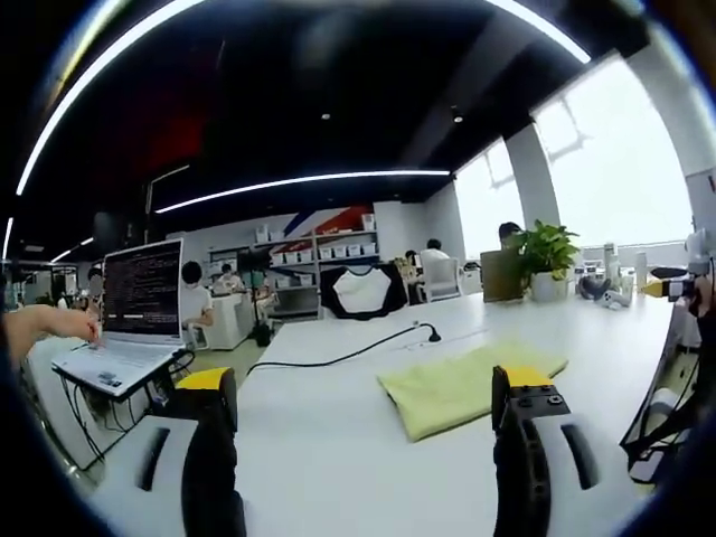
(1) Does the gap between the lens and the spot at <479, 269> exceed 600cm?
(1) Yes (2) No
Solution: 2
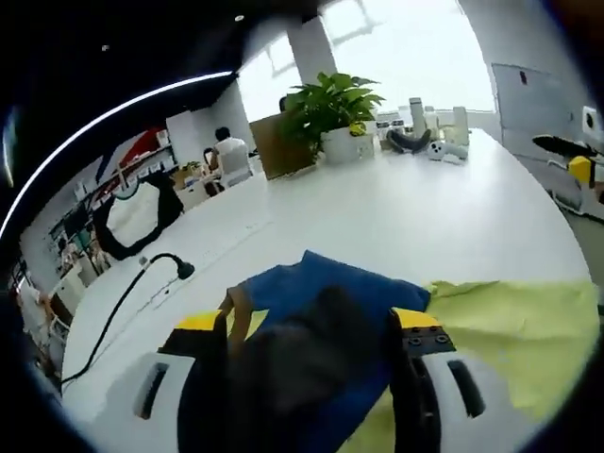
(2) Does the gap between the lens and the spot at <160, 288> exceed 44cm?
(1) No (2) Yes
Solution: 1
